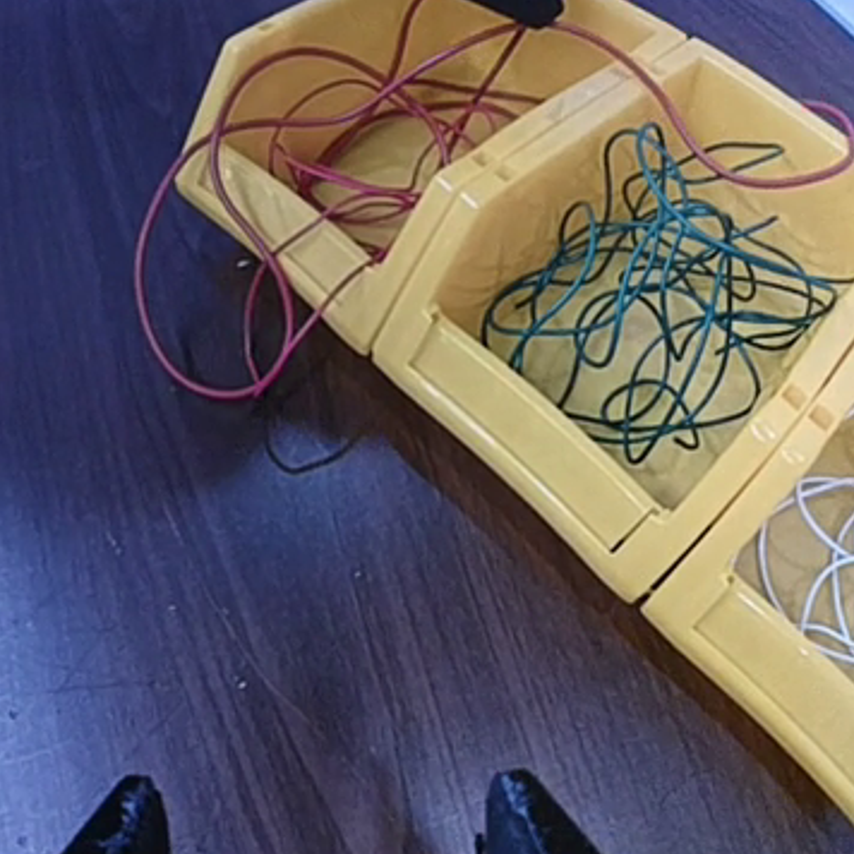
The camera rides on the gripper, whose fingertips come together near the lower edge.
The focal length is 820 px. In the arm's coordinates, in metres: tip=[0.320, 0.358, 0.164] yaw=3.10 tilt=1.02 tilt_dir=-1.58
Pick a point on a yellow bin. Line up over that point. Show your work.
Yellow bin: pixel (358, 15)
Spot straight below the gripper: (359, 850)
Error right in the image ~ 0.013 m
Error up in the image ~ 0.302 m
Image right, in the arm's axes = (cos(yaw), sin(yaw)) = (cos(3.10), sin(3.10)) = (-0.999, 0.042)
Image up, in the arm's axes = (-sin(yaw), cos(yaw)) = (-0.042, -0.999)
Move = error right * image right + error up * image up = 0.013 * (-0.999, 0.042) + 0.302 * (-0.042, -0.999) = (-0.026, -0.301) m
New position = tip + move = (0.320, 0.358) + (-0.026, -0.301) = (0.294, 0.057) m
Distance to move = sqrt((-0.026)**2 + (-0.301)**2) = 0.302 m
Lined up already (within 0.02 m)? 0.302 >= 0.02, so no
